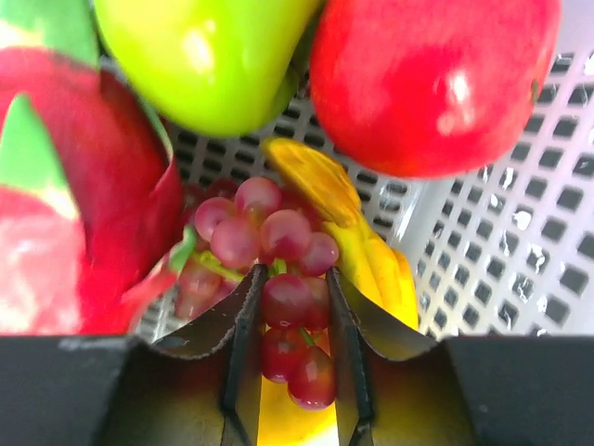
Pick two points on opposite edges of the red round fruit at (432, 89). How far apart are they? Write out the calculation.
Actual size ≈ 6.9 cm
Edge pixels: (311, 89), (541, 89)
Apparent size = 541 - 311 = 230 px
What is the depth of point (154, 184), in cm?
13.5
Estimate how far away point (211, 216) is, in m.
0.14
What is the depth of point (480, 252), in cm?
13.8
